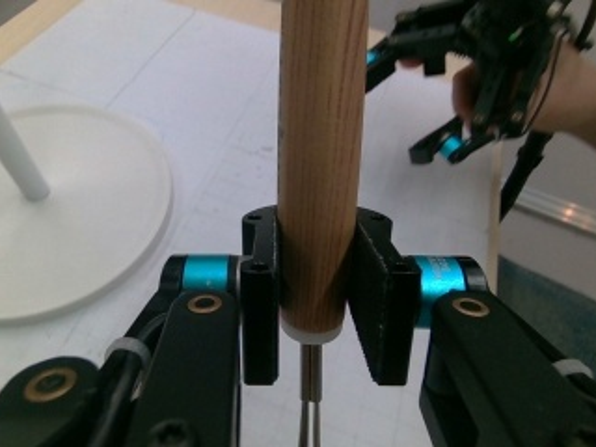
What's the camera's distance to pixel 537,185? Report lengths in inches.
48.1 inches
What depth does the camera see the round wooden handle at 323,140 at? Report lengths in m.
0.082 meters
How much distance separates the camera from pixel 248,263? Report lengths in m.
0.078 meters
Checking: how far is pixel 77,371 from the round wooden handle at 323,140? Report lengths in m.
0.059 meters
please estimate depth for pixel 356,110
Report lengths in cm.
8.4 centimeters
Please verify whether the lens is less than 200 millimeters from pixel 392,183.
no
